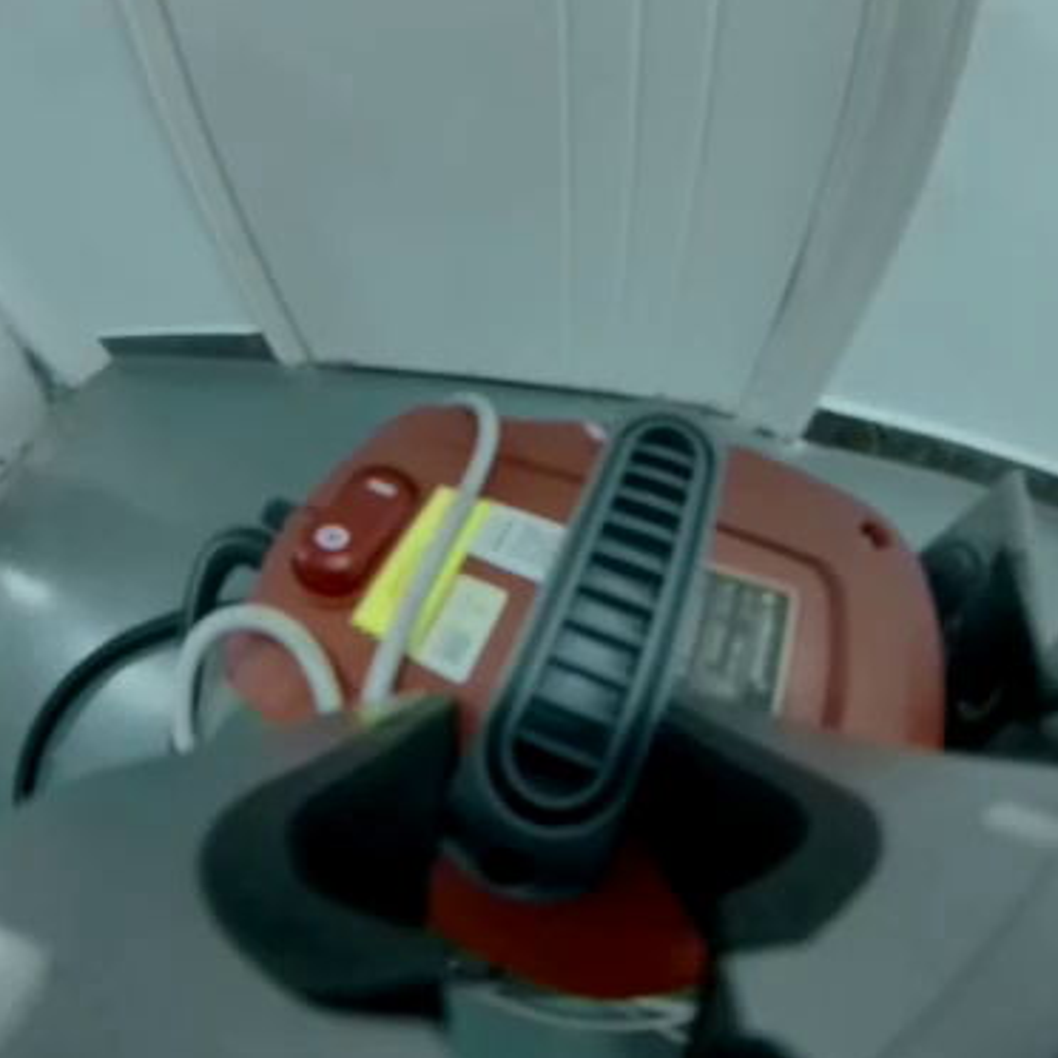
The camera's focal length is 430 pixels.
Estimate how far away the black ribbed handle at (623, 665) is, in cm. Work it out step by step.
Actual size ≈ 3.2 cm
Edges: (527, 628), (675, 686)
Size in the image = √((675 - 527)² + (686 - 628)²) = 159 px
Depth = focal length · actual size / size in the image = 430 · 3.2 / 159 = 8.7 cm
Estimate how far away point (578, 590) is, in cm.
9.1
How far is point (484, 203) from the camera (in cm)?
52.0
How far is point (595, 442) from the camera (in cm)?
16.7
